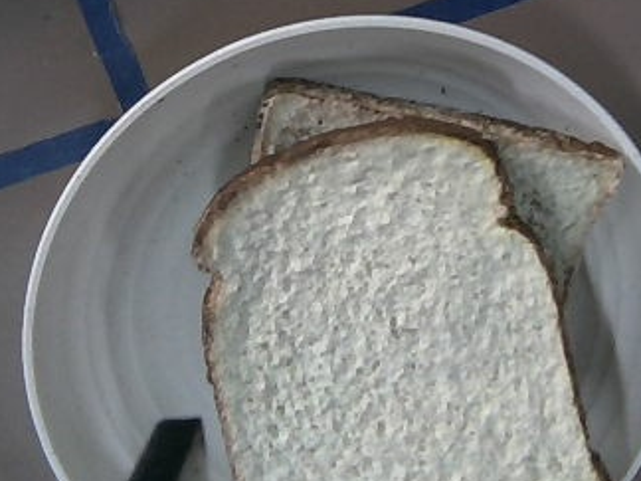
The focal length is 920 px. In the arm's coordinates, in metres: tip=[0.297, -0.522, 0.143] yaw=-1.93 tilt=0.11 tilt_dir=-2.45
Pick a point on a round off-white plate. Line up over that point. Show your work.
Round off-white plate: pixel (115, 361)
Where the gripper would land: (387, 265)
Gap right in the picture ~ -0.083 m
Gap up in the picture ~ -0.038 m
Picture right, in the arm's axes = (cos(yaw), sin(yaw)) = (cos(-1.93), sin(-1.93)) = (-0.352, -0.936)
Picture up, in the arm's axes = (-sin(yaw), cos(yaw)) = (0.936, -0.352)
Move = gap right * picture right + gap up * picture up = -0.083 * (-0.352, -0.936) + (-0.038) * (0.936, -0.352) = (-0.006, 0.091) m
Goal = tip + move = (0.297, -0.522) + (-0.006, 0.091) = (0.291, -0.431) m
Length of the move = sqrt((-0.006)**2 + 0.091**2) = 0.091 m
Already lined up (within 0.02 m)? 0.091 >= 0.02, so no
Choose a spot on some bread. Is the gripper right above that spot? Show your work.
Bread: pixel (396, 394)
Where the gripper would land: (387, 265)
Gap right in the picture ~ 0.001 m
Gap up in the picture ~ -0.037 m
Picture right, in the arm's axes = (cos(yaw), sin(yaw)) = (cos(-1.93), sin(-1.93)) = (-0.352, -0.936)
Picture up, in the arm's axes = (-sin(yaw), cos(yaw)) = (0.936, -0.352)
Move = gap right * picture right + gap up * picture up = 0.001 * (-0.352, -0.936) + (-0.037) * (0.936, -0.352) = (-0.035, 0.012) m
Goal = tip + move = (0.297, -0.522) + (-0.035, 0.012) = (0.262, -0.510) m
Length of the move = sqrt((-0.035)**2 + 0.012**2) = 0.037 m
Lined up (within 0.02 m)? 0.037 >= 0.02, so no
